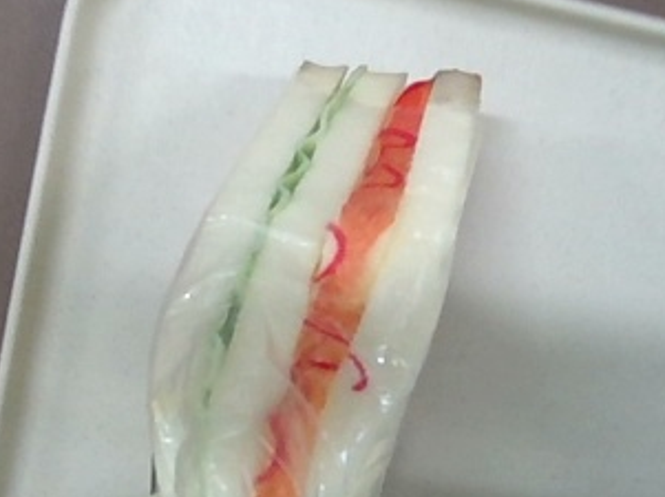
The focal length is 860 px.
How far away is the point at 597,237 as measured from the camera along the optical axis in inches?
9.57

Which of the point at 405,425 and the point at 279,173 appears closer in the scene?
the point at 279,173

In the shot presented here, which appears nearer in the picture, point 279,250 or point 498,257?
point 279,250

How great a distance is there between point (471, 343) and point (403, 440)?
3.5 centimetres

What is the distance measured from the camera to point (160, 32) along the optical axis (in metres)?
0.239

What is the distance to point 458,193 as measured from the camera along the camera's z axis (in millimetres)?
188

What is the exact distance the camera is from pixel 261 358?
15.6cm

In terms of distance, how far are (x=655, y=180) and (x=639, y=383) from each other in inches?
2.29

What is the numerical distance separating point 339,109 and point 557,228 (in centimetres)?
7.7

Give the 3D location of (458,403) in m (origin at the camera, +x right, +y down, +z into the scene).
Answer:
(0.036, 0.045, 0.248)

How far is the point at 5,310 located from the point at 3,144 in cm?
4.9

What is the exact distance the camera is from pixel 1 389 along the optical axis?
24.4 cm

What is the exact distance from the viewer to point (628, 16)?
23.3 centimetres

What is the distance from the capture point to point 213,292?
165mm

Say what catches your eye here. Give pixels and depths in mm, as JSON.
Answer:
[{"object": "sandwich", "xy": [319, 308], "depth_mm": 164}]

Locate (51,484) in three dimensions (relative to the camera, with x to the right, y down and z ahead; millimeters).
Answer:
(-84, 71, 253)

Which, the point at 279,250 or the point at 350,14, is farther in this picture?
the point at 350,14

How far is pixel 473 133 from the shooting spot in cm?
20.2
